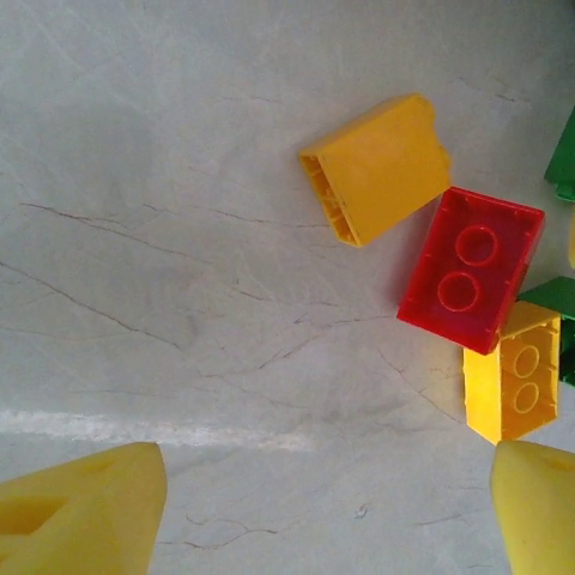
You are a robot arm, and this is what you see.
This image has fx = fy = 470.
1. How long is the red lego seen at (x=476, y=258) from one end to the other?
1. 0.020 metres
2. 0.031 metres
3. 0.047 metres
3
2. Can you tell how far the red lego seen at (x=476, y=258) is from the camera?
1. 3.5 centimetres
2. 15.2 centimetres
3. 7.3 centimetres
2
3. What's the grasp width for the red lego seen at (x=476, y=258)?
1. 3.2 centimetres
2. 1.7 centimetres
1
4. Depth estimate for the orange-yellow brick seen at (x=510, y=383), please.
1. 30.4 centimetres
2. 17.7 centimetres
2
